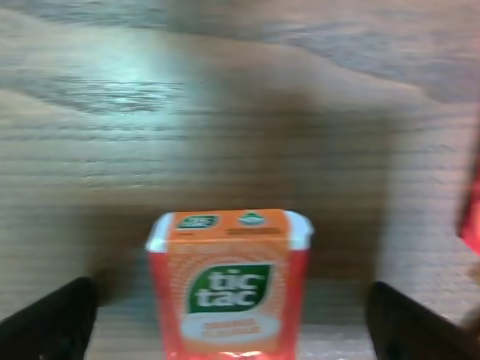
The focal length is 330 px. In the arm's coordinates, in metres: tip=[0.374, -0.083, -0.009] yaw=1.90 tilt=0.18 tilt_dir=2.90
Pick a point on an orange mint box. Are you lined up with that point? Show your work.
Orange mint box: at (230, 285)
Spot straight below the gripper: (224, 300)
Offset right in the picture ≈ 0.002 m
Offset up in the picture ≈ 0.014 m
Picture right, in the arm's axes = (cos(yaw), sin(yaw)) = (cos(1.90), sin(1.90)) = (-0.323, 0.946)
Picture up, in the arm's axes = (-sin(yaw), cos(yaw)) = (-0.946, -0.323)
Move = offset right * picture right + offset up * picture up = 0.002 * (-0.323, 0.946) + 0.014 * (-0.946, -0.323) = (-0.014, -0.003) m
Target = tip + move = (0.374, -0.083) + (-0.014, -0.003) = (0.360, -0.086) m
Length of the move = sqrt((-0.014)^2 + (-0.003)^2) = 0.014 m
Lined up (within 0.02 m)? 0.014 < 0.02, so yes
